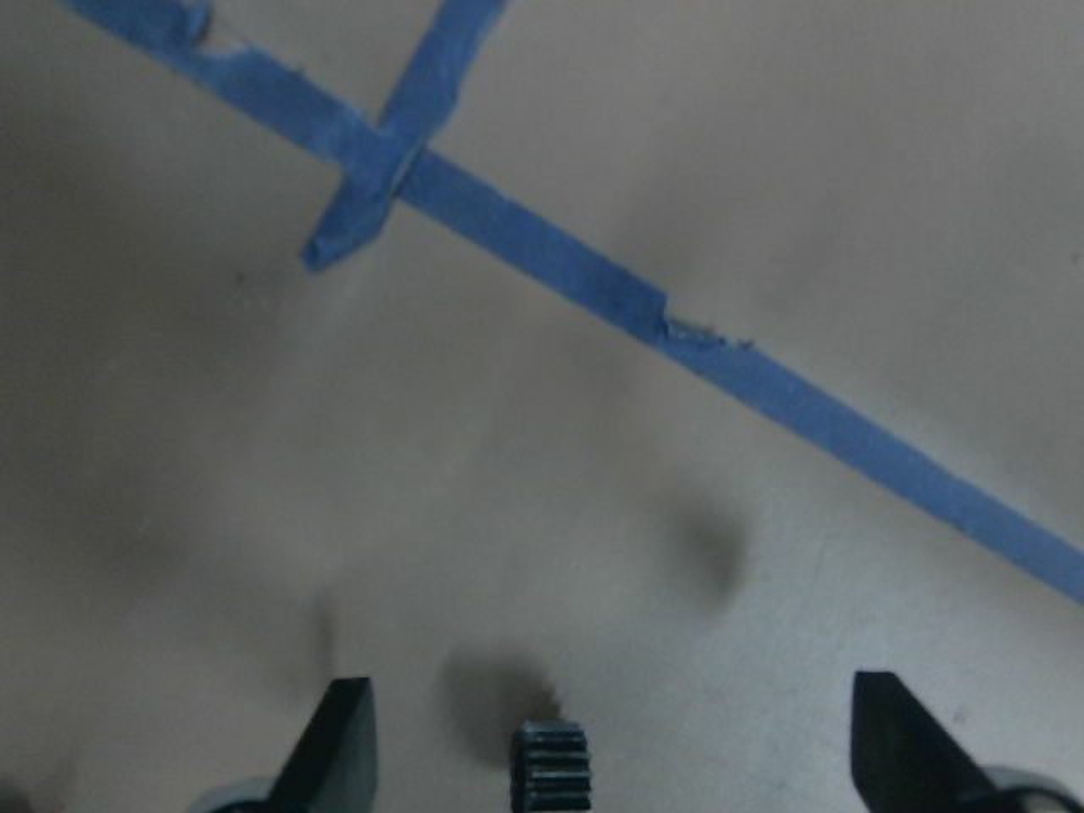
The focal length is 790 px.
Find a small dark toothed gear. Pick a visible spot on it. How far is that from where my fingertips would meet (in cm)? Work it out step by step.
Where the fingertips would meet: pixel (607, 691), depth ≈ 16.0 cm
Small dark toothed gear: pixel (551, 761), depth ≈ 15.0 cm
Forward = object depth − fingertip depth = 15.0 − 16.0 = -1.0 cm
Right of the fingertips ≈ -1.2 cm
Down from the fingertips ≈ 1.0 cm
Distance = √(forward² + right² + down²) = √((-1.0)² + (-1.2)² + 1.0²) = 1.9 cm
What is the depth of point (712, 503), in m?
0.16
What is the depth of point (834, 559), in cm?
16.4
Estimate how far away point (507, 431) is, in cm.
14.7
